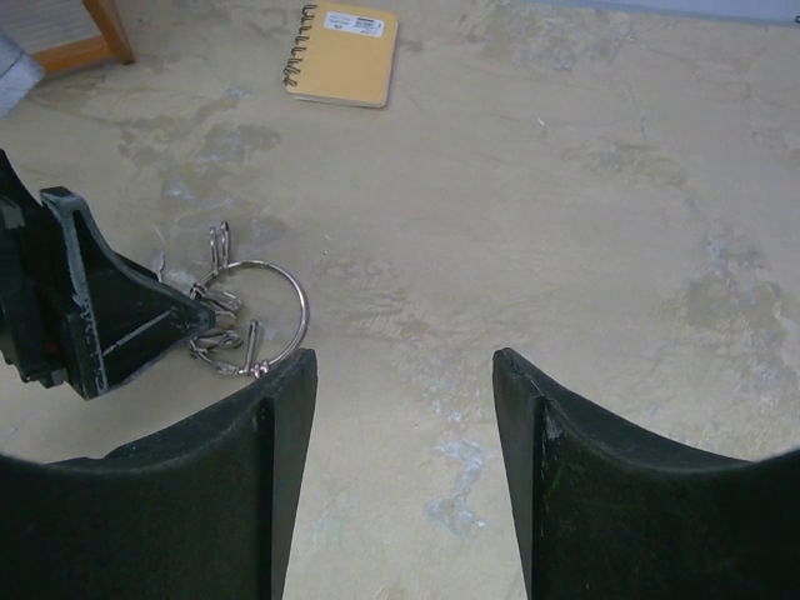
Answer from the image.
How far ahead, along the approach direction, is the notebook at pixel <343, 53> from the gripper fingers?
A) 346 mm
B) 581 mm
A
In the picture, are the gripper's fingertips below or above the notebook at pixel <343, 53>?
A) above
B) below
B
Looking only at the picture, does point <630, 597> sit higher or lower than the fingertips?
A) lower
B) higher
A
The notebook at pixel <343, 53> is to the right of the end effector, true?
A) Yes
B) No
B
